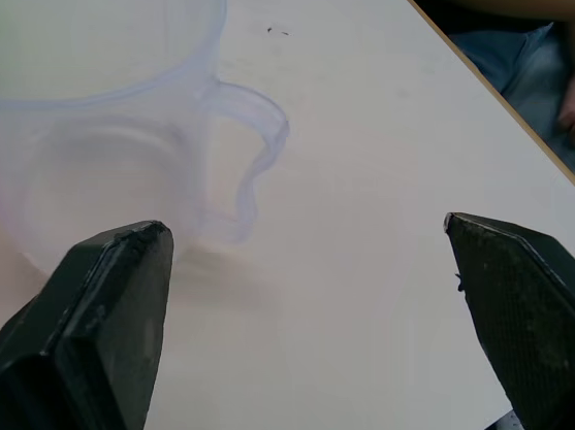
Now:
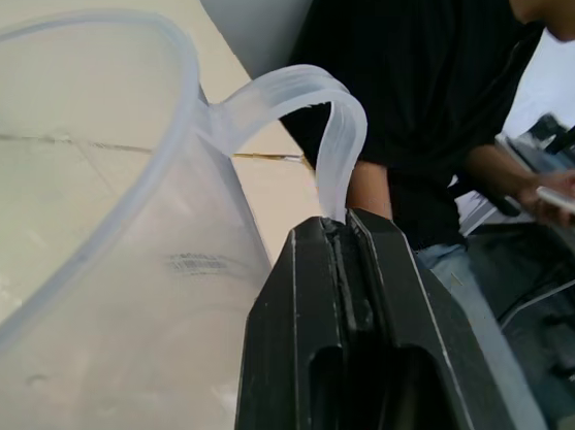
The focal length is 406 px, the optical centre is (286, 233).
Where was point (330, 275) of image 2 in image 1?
on the gripper
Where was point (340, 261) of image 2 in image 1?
on the gripper
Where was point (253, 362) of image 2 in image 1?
on the gripper
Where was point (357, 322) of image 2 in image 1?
on the gripper
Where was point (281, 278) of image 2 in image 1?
on the gripper
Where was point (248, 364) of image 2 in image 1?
on the gripper
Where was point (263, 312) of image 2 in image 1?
on the gripper
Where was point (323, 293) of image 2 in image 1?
on the gripper
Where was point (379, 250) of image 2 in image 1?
on the gripper
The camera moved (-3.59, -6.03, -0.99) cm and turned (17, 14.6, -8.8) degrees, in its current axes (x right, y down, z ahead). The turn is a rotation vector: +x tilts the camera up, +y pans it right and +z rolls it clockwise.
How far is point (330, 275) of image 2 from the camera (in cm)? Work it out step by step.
Match in image 1: it moves with the camera, so can't triangulate
Depth by eye ≈ 6.5 cm
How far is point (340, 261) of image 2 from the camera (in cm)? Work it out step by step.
Match in image 1: it moves with the camera, so can't triangulate
Depth by eye ≈ 7.1 cm
